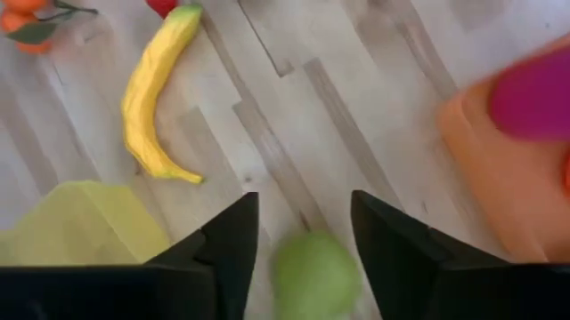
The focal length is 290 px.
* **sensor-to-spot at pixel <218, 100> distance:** 30.1 centimeters
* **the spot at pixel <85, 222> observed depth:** 31.6 centimeters
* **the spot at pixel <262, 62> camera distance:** 29.5 centimeters
